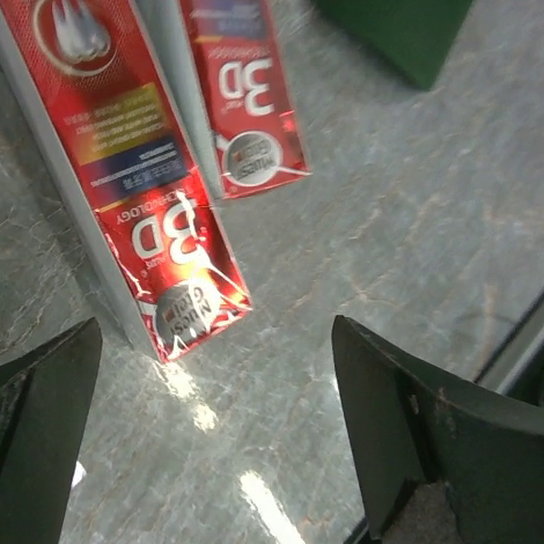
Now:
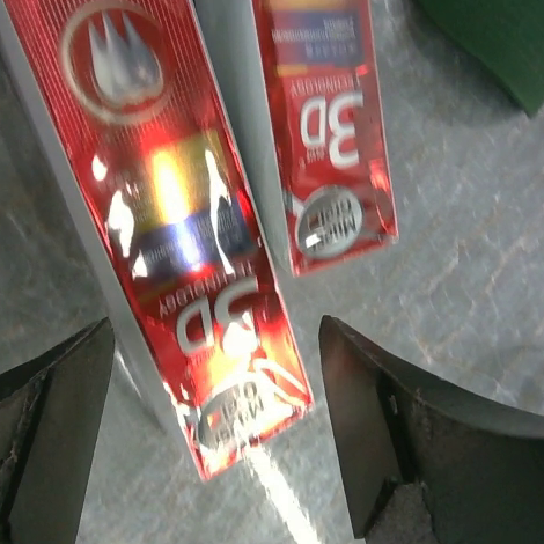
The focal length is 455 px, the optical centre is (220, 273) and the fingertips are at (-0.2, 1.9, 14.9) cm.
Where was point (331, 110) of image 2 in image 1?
[244, 71]
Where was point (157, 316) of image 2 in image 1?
[116, 225]
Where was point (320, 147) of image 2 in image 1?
[237, 99]
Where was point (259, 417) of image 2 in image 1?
[207, 316]
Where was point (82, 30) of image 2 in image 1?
[47, 7]
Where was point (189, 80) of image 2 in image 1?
[130, 46]
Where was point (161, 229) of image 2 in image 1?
[115, 157]
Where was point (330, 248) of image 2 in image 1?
[254, 178]
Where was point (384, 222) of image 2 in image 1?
[297, 160]
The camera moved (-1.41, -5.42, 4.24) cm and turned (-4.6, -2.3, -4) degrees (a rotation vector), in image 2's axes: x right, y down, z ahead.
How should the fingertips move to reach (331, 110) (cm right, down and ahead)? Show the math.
In image 1: (244, 71)
Lens distortion: small
With the camera's turn undone = (244, 71) rotated by (4.6, 2.3, 4) degrees = (280, 28)
Shift in y = 28 - 110 = -82 px
Pixels from centre = 28 - 273 = -245 px
Depth = (focal length * move down - pixels from centre * move ahead) / shift = (455 * (-5.42) - (-245) * 4.24) / (-82) = (-2466.1 - (-1038.8)) / (-82) = -1427.3 / (-82) = 17.4 cm
Right of the camera = (x - centre x) * depth / focal length = (331 - 220) * 17.4 / 455 = 4.2 cm
Down from the camera = (y - centre y) * depth / focal length = (110 - 273) * 17.4 / 455 = -6.2 cm
Offset = (right, down, depth) - fingertips = (4.2, -6.2, 17.4) - (-0.2, 1.9, 14.9) = (4.4, -8.1, 2.5) cm
If I closed now, would that point be between the fingertips? no
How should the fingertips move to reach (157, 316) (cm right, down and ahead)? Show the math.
In image 1: (116, 225)
Lens distortion: small
With the camera's turn undone = (116, 225) rotated by (4.6, 2.3, 4) degrees = (139, 182)
Shift in y = 182 - 316 = -134 px
Pixels from centre = 182 - 273 = -91 px
Depth = (focal length * move down - pixels from centre * move ahead) / shift = (455 * (-5.42) - (-91) * 4.24) / (-134) = (-2466.1 - (-385.84)) / (-134) = -2080.26 / (-134) = 15.5 cm
Right of the camera = (x - centre x) * depth / focal length = (157 - 220) * 15.5 / 455 = -2.1 cm
Down from the camera = (y - centre y) * depth / focal length = (316 - 273) * 15.5 / 455 = 1.5 cm
Offset = (right, down, depth) - fingertips = (-2.1, 1.5, 15.5) - (-0.2, 1.9, 14.9) = (-1.9, -0.4, 0.6) cm
If I closed now, would that point be between the fingertips? maybe
